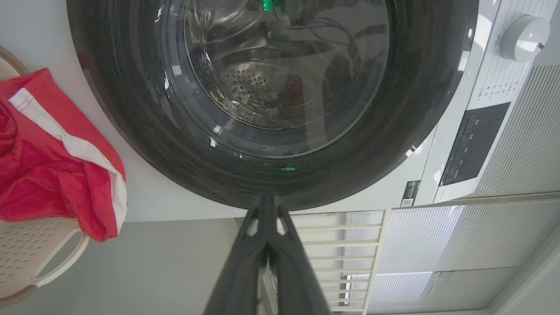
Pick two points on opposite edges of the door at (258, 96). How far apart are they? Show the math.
Physical size ≈ 48.7 cm
Edge pixels: (96, 96), (453, 96)
Size in the image = 453 - 96 = 357 px
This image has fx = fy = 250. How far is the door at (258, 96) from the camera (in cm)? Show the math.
Distance from the camera = focal length * physical size / size in the image = 250 * 48.7 / 357 = 34.1 cm
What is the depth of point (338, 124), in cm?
39.6
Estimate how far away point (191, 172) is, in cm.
41.4
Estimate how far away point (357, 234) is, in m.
1.947
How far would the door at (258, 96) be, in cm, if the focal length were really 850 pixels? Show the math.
Distance from the camera = focal length * physical size / size in the image = 850 * 48.7 / 357 = 116.0 cm
